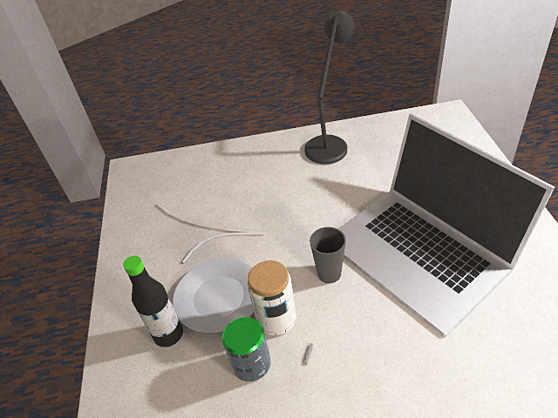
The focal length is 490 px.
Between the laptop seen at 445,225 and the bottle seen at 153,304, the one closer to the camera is the bottle.
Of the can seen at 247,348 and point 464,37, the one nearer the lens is the can seen at 247,348.
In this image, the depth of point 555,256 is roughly 40.7 in.
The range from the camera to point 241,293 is 41.4 in.
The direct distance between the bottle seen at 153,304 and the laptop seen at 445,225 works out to 25.9 in.
